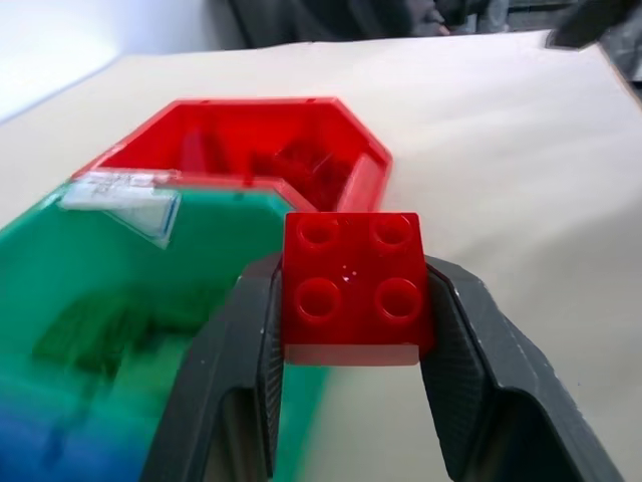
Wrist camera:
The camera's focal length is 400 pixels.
- How far back from the lens is the point at (408, 253)?
- 0.089 m
- Give me the depth of the point at (84, 315).
- 0.216 m
- Tell me which of the point at (257, 355) and the point at (185, 151) is more distant from the lens.
- the point at (185, 151)
